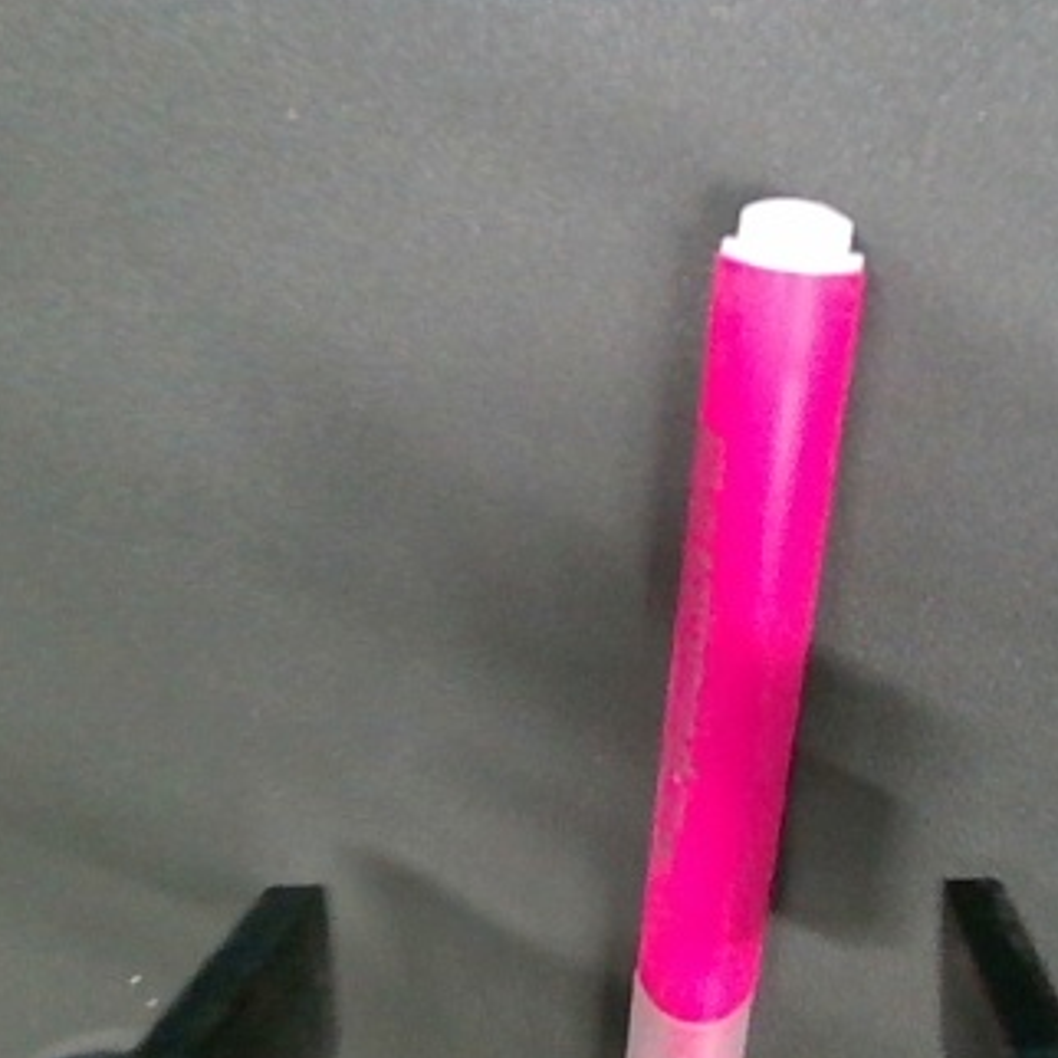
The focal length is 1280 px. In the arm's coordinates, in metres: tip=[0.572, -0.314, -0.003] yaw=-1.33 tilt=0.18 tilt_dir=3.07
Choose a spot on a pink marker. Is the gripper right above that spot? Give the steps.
Pink marker: pixel (760, 655)
Spot straight below the gripper: (640, 985)
Offset right in the picture ≈ 0.017 m
Offset up in the picture ≈ 0.051 m
Picture right, in the arm's axes = (cos(yaw), sin(yaw)) = (cos(-1.33), sin(-1.33)) = (0.238, -0.971)
Picture up, in the arm's axes = (-sin(yaw), cos(yaw)) = (0.971, 0.238)
Move = offset right * picture right + offset up * picture up = 0.017 * (0.238, -0.971) + 0.051 * (0.971, 0.238) = (0.054, -0.004) m
Target = tip + move = (0.572, -0.314) + (0.054, -0.004) = (0.626, -0.318) m
Distance to move = sqrt(0.054^2 + (-0.004)^2) = 0.054 m
Lined up (within 0.02 m)? 0.054 >= 0.02, so no
